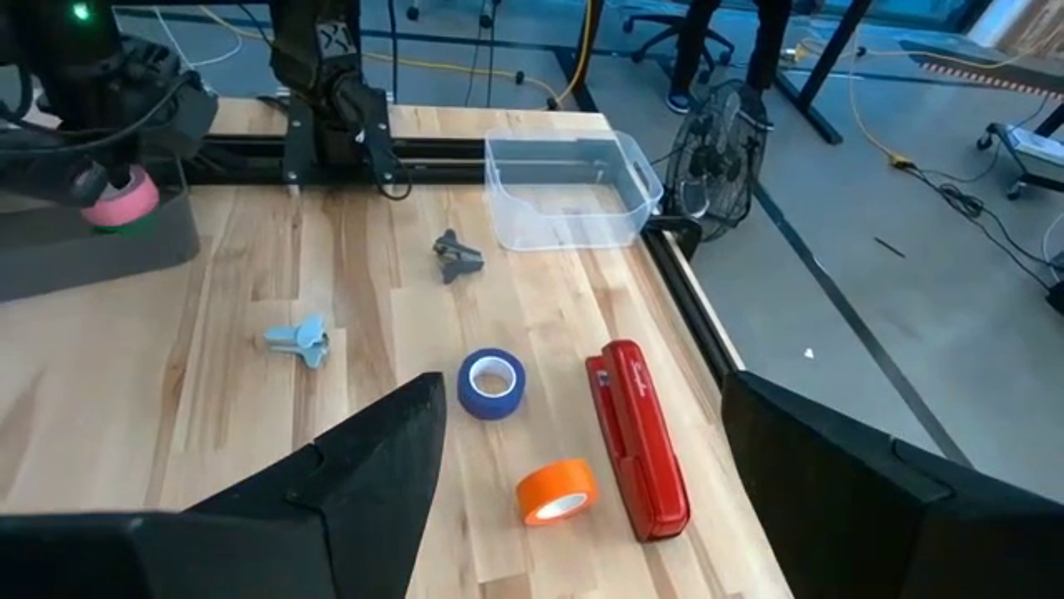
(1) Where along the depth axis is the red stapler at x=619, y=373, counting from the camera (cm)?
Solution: 48.5 cm
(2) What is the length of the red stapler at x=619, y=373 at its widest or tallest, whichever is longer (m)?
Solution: 0.170 m
